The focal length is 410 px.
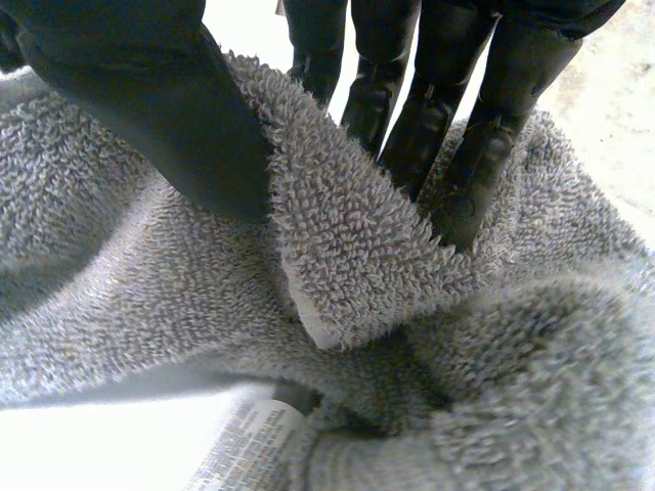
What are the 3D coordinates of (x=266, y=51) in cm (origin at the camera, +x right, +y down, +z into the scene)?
(-9.2, -30.5, 64.3)

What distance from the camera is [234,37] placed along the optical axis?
66.0 cm

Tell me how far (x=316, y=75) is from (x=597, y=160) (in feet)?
1.878

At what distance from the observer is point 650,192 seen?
0.534m

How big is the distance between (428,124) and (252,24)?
0.732 m

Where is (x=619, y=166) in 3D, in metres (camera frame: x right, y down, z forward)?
(0.406, -0.104, 0.548)

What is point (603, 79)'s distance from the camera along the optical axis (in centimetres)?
53.4

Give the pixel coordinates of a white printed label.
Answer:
[243,448]

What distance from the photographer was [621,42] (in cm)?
51.0

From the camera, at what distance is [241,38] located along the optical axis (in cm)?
66.8

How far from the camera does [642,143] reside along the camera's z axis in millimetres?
525

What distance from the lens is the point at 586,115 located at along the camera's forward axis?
55.7 centimetres

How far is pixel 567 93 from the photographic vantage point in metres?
0.565
